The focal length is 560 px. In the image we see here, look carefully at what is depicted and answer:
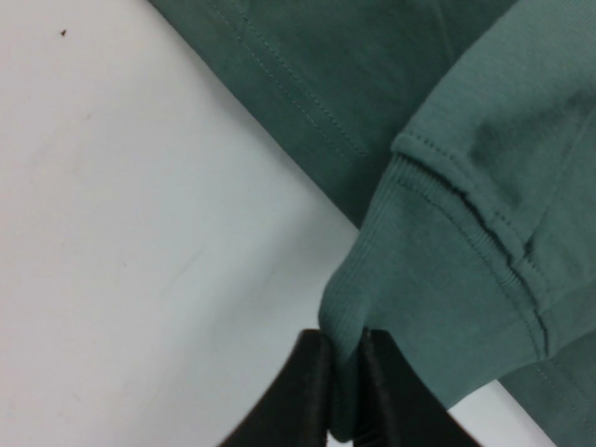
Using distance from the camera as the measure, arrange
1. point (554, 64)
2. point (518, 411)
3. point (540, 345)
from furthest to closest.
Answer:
point (518, 411) > point (540, 345) > point (554, 64)

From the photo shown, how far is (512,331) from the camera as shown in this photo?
0.583 ft

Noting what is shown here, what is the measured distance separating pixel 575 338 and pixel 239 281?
127 millimetres

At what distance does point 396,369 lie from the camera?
0.312 ft

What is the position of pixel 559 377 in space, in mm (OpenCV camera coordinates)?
(98, 58, 206)

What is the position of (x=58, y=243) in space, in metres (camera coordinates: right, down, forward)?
(-0.099, 0.008, 0.241)

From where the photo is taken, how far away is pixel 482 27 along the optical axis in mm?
180

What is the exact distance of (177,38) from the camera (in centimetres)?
20.6

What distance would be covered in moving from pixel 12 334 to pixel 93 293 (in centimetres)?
4.7

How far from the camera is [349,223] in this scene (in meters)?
0.212

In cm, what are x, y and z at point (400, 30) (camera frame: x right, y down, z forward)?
(3.4, -6.5, 18.8)

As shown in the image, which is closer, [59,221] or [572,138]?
[572,138]

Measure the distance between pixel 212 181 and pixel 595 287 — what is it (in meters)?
0.141

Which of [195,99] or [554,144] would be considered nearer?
[554,144]

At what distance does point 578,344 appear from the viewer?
20.1cm

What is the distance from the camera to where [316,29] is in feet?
0.637

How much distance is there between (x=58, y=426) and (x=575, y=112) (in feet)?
0.839

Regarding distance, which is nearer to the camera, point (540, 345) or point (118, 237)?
point (540, 345)

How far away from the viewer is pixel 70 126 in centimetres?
22.4

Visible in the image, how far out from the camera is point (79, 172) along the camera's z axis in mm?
229

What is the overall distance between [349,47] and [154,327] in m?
0.140

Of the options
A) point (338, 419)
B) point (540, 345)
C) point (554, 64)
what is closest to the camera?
point (338, 419)

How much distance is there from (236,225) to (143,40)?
75mm
